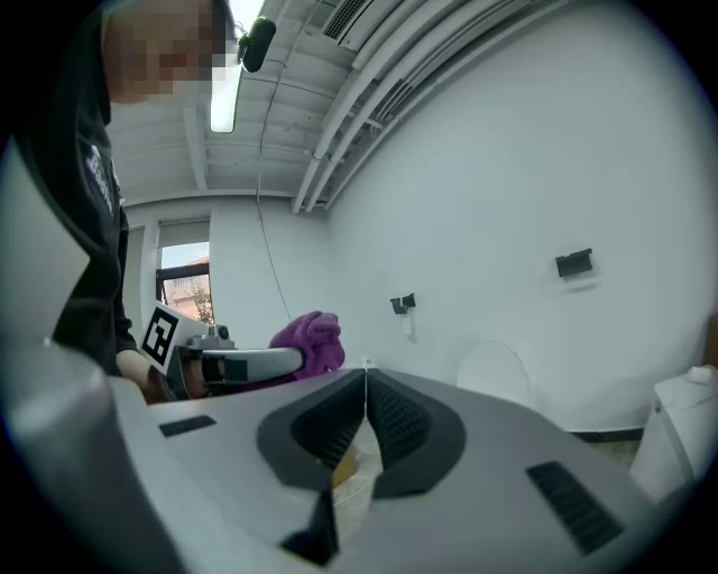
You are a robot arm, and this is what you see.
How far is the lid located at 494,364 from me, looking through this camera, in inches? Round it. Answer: ~25 inches
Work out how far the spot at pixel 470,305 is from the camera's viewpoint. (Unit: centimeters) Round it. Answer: ~95 centimeters
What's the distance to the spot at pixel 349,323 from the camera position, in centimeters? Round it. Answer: ~214 centimeters
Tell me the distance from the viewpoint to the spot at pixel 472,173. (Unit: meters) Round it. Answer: ~0.81 meters
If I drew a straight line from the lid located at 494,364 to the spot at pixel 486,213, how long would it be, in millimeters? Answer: ~810 millimeters
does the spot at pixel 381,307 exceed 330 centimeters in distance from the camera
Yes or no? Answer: no
